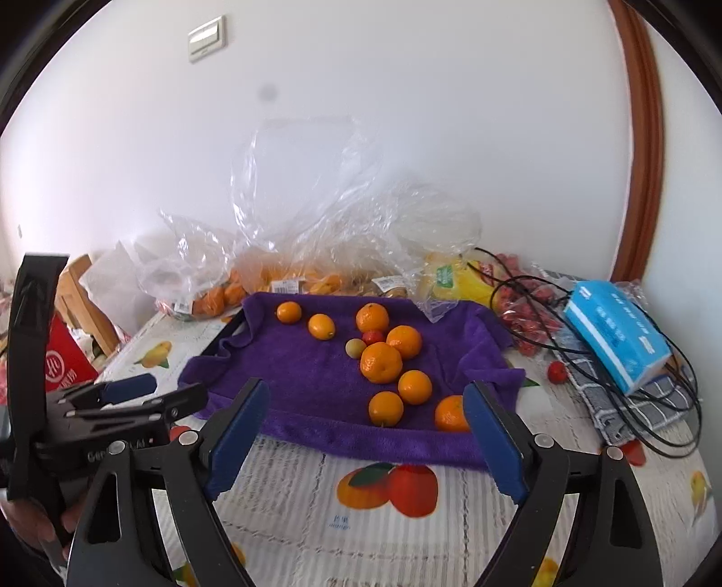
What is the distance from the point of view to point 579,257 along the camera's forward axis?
16.73 inches

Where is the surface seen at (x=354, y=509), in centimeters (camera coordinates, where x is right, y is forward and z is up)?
(-1.0, 18.0, -16.1)

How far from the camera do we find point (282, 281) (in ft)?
1.407

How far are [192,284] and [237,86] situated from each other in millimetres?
352

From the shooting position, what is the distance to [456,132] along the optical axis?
352mm

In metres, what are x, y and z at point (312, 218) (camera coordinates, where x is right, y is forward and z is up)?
(-0.065, 0.318, 0.108)

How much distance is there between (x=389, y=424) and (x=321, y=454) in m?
0.069

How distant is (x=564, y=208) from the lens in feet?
1.254

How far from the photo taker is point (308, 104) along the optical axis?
35.1 centimetres

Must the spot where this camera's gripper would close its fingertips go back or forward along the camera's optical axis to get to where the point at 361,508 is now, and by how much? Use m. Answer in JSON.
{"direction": "forward", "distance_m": 0.051}

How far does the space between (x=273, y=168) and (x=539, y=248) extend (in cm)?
45.8

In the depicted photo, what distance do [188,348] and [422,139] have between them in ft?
1.580

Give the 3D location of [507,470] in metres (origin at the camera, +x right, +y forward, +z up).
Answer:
(0.044, 0.067, -0.050)

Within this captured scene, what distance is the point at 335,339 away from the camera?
360 millimetres

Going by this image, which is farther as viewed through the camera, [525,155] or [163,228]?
[163,228]

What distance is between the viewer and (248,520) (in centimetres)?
16.5

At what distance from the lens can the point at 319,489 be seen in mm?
196

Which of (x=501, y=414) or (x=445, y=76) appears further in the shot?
(x=445, y=76)

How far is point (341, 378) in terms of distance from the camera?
0.302 metres

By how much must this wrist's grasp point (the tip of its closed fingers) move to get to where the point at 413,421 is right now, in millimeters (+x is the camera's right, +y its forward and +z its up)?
(44, 118, -72)

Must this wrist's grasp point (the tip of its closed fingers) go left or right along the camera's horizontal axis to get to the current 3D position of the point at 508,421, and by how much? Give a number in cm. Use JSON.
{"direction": "right", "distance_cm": 4.7}

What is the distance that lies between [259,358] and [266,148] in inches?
10.36

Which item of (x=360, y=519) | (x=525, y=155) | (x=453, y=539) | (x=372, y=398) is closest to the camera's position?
(x=453, y=539)

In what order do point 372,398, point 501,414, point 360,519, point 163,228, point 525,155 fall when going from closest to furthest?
point 501,414
point 360,519
point 372,398
point 525,155
point 163,228

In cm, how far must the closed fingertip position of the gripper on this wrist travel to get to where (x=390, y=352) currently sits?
15.2

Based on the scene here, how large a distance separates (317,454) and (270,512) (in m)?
0.072

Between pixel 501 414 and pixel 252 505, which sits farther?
pixel 252 505
